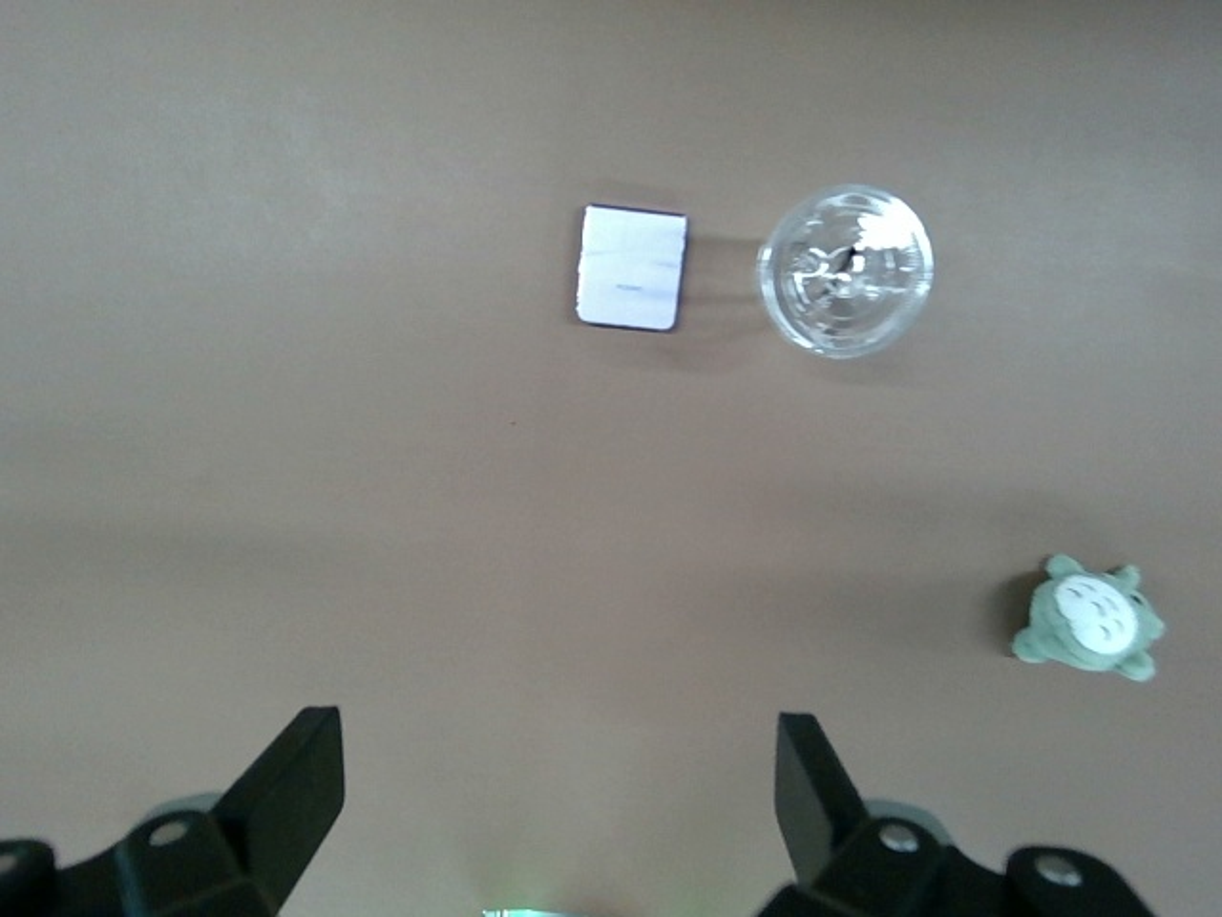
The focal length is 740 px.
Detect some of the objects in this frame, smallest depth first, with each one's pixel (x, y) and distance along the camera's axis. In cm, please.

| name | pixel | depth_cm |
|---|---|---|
| clear glass bowl | [848, 270] | 43.4 |
| white rectangular box | [631, 262] | 55.5 |
| green plush toy | [1083, 619] | 55.9 |

